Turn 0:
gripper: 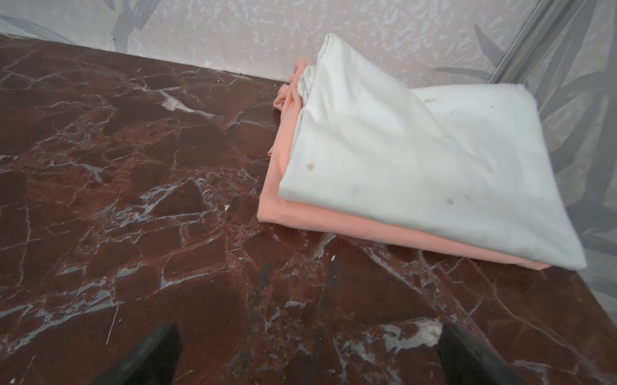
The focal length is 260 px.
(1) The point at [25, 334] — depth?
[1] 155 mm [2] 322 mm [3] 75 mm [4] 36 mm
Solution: [1]
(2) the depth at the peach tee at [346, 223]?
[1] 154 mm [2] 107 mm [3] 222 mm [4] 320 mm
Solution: [3]
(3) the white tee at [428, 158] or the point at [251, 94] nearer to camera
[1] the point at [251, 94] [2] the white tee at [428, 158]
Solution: [2]
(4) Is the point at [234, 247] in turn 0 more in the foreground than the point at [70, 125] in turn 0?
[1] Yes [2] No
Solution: [1]
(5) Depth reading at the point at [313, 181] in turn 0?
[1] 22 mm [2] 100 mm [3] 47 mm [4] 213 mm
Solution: [4]
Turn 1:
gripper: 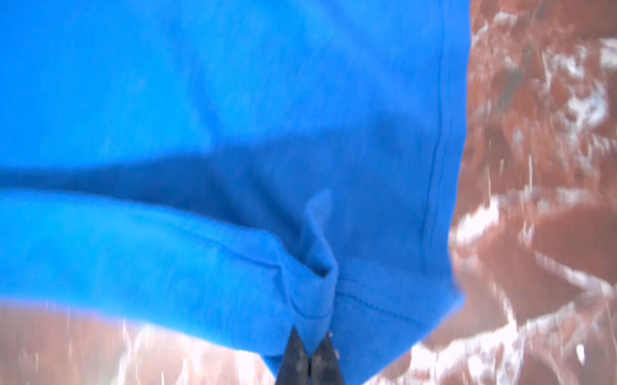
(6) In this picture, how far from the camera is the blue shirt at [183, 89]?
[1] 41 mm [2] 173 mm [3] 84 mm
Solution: [2]
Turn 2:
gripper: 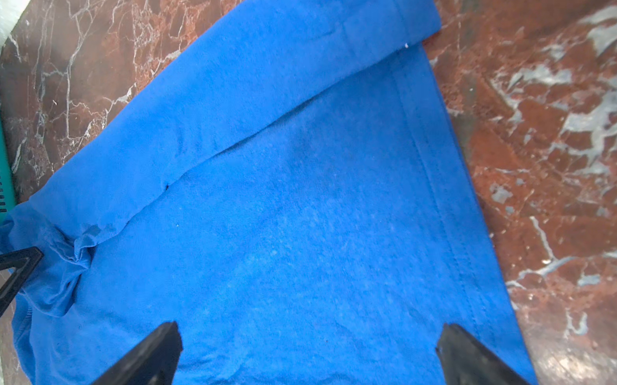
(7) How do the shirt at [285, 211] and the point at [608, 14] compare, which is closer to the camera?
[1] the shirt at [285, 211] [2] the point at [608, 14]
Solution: [2]
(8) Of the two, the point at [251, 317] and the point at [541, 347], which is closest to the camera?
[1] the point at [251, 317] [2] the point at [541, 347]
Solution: [2]
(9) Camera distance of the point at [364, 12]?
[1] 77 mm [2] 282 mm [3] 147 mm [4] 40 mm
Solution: [3]
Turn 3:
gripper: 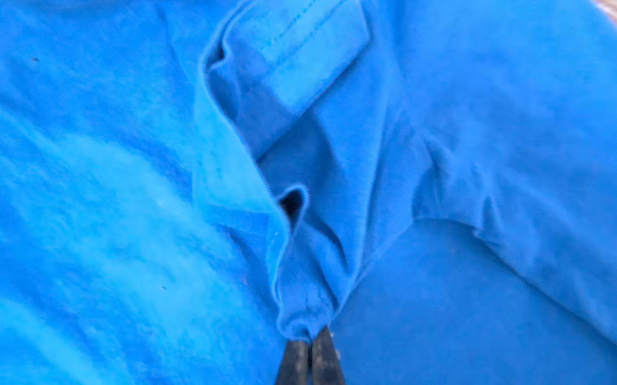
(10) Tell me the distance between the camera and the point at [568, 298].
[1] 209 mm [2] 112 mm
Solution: [2]
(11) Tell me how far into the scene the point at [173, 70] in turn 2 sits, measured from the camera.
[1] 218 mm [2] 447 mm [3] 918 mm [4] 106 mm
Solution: [1]
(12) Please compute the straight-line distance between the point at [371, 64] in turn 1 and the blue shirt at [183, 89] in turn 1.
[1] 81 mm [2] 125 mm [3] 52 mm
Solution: [2]
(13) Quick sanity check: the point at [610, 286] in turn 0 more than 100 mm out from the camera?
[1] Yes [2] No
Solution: [1]
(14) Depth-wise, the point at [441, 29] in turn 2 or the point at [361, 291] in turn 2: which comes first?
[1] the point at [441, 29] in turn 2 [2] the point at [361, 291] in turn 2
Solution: [1]
